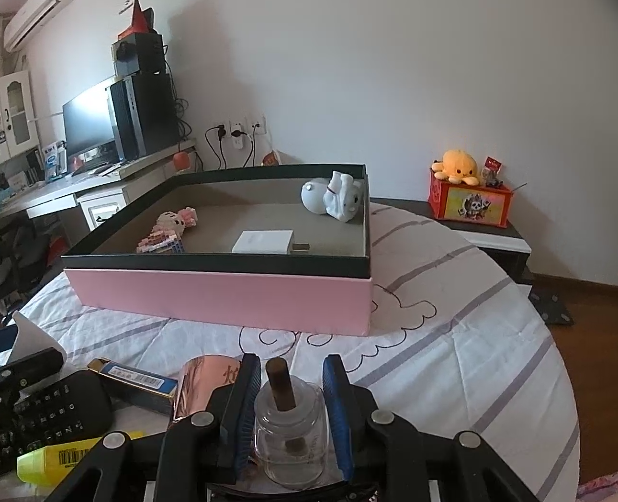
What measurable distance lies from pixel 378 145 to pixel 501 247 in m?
0.65

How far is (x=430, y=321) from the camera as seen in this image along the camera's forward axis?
19.4 cm

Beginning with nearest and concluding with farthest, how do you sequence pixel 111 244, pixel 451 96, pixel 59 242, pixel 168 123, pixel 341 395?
pixel 341 395 → pixel 111 244 → pixel 451 96 → pixel 168 123 → pixel 59 242

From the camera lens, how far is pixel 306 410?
92mm

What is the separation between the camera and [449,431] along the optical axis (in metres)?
0.12

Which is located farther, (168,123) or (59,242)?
(59,242)

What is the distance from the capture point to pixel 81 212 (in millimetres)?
1684

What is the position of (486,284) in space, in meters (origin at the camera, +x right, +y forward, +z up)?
(0.157, 0.226, -0.024)

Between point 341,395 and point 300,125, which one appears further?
point 300,125

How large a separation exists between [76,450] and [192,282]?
0.448 feet

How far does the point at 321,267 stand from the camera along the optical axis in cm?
17.2

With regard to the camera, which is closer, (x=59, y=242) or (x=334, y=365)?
(x=334, y=365)

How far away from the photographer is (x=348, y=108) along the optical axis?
44.67 inches

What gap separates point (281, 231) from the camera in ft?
0.89

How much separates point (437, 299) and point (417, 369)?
7.3cm

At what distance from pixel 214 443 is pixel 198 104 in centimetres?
146.2

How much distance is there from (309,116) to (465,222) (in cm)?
76.6

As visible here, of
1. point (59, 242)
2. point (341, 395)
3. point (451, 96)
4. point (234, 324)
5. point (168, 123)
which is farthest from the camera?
point (59, 242)

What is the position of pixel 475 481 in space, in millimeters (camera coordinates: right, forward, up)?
(40, 44, -50)

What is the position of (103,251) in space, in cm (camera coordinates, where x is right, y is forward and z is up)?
(-22.1, 26.6, 0.6)

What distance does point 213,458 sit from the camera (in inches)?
2.28

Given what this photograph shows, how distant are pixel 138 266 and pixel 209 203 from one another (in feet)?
0.76

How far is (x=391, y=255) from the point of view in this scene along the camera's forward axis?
0.27 meters
